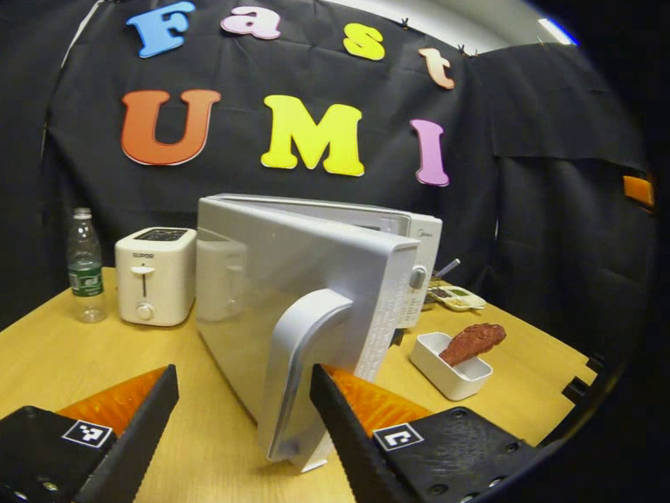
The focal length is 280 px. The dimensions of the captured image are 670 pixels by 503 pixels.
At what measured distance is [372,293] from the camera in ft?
0.439

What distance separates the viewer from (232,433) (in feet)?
0.692

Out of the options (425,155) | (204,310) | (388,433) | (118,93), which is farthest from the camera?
(425,155)

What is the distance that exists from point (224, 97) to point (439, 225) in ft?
2.351

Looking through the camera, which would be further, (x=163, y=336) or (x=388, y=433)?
(x=163, y=336)

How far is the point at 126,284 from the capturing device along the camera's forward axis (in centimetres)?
32.8

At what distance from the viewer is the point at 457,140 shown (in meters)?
0.996

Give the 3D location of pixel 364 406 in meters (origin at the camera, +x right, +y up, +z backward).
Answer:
(0.018, -0.075, -0.103)

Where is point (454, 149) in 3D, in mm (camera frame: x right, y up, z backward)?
(521, 452, -996)

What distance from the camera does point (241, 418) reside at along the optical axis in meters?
0.235

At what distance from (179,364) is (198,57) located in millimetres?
949

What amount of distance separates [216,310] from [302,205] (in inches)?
7.69

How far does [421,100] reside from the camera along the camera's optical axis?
3.033 feet

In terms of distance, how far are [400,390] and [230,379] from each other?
23.7cm

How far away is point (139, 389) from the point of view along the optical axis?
0.285 ft

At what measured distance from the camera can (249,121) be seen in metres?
0.718

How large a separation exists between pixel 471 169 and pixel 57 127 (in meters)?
1.536

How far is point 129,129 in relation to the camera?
22.33 inches

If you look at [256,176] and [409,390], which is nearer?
[409,390]

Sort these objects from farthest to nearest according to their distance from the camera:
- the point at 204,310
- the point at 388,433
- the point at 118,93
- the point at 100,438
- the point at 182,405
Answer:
the point at 118,93 > the point at 204,310 > the point at 182,405 > the point at 388,433 > the point at 100,438

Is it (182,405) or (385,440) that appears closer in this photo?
(385,440)

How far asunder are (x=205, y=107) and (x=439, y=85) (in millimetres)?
968

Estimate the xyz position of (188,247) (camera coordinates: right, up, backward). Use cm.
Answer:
(-22.9, 0.7, -39.3)
